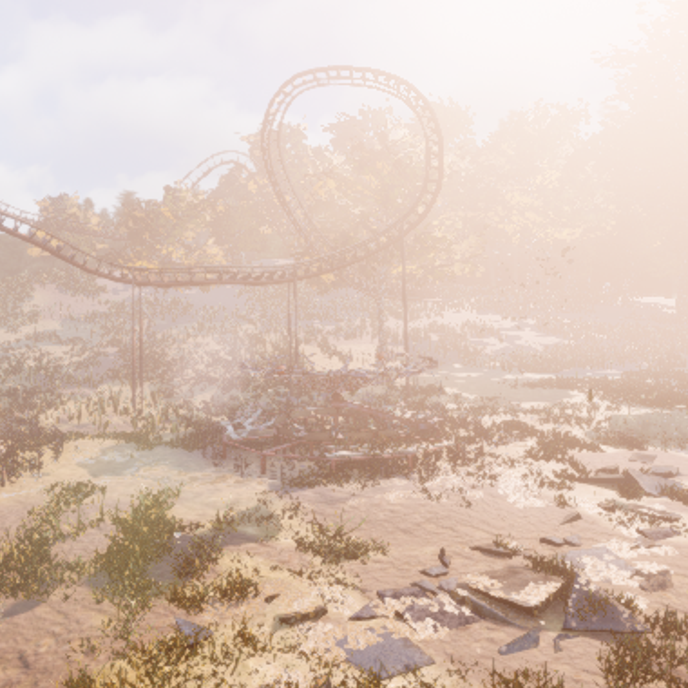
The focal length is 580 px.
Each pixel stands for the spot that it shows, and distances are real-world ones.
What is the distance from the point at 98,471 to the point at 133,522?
8258 mm

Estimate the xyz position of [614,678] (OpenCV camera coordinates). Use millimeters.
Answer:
(4945, 6114, 12257)

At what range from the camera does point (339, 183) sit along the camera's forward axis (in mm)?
47428

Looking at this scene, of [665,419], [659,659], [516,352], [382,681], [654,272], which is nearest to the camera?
[382,681]

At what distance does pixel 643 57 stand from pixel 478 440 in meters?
68.6

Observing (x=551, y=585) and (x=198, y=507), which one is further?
(x=198, y=507)

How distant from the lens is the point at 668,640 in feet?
44.6

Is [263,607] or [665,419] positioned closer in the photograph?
[263,607]

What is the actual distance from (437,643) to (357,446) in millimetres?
12987

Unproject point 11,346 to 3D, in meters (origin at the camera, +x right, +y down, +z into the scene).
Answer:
(-32.53, 0.19, 53.99)

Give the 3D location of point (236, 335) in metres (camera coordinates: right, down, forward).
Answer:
(-11.36, -1.05, 59.37)

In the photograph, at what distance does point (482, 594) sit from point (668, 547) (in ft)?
21.3

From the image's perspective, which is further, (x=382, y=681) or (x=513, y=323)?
(x=513, y=323)

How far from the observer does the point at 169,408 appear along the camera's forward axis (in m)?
36.8

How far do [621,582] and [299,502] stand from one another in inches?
383

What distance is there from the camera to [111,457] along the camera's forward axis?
27.7 m

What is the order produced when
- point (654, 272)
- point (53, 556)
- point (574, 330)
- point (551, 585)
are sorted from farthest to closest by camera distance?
point (654, 272) → point (574, 330) → point (53, 556) → point (551, 585)

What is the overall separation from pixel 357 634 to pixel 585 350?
2067 inches

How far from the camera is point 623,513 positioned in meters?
21.0

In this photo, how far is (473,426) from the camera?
33541 millimetres

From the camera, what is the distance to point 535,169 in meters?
75.5

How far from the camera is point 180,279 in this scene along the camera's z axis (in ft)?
119

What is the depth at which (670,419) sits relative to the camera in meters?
32.2
